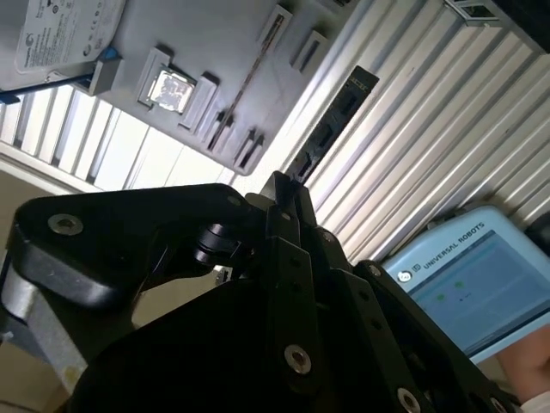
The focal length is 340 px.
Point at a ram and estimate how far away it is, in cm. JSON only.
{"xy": [334, 125], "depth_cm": 13.6}
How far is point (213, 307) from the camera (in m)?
0.077
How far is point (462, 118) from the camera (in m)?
0.342
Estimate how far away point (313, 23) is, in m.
0.294
